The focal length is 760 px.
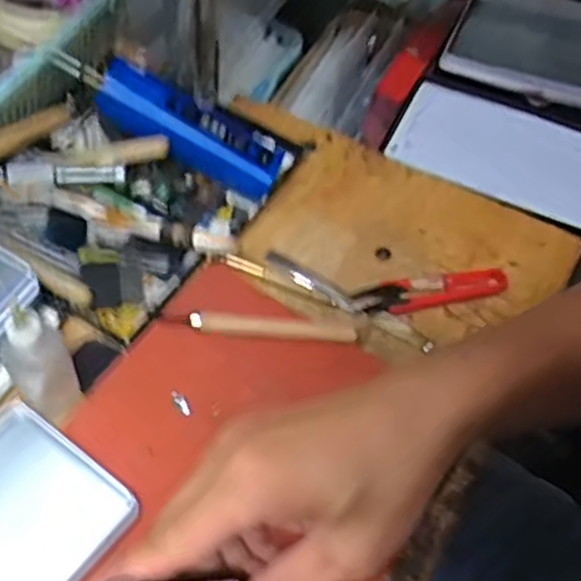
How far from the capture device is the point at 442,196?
568mm

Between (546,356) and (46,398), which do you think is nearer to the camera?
(546,356)

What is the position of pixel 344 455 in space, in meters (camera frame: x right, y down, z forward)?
(0.020, 0.064, 0.289)

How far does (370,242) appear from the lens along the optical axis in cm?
54.3

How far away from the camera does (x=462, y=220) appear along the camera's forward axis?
56.6 cm

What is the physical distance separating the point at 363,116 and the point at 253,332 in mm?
283

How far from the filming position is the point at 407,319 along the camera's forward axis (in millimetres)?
508

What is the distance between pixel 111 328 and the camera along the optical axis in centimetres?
48.2

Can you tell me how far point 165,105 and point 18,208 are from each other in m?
0.13

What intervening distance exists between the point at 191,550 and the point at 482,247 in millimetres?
345

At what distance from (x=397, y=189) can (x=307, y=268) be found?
9.7 centimetres

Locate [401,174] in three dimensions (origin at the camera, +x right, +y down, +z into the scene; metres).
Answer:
(0.079, -0.082, 0.578)

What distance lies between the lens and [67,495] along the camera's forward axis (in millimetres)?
416

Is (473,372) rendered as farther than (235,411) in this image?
No

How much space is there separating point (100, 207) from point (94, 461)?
0.608ft

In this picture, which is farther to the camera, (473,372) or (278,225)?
(278,225)

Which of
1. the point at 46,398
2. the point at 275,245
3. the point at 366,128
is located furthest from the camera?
the point at 366,128

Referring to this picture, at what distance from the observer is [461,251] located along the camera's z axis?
54.2 cm

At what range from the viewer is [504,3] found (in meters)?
0.68

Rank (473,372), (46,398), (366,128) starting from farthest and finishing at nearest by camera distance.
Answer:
(366,128) > (46,398) > (473,372)

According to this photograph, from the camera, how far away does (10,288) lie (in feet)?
1.49

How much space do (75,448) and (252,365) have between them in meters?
0.12

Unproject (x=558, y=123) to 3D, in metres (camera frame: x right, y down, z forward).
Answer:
(0.205, -0.126, 0.630)
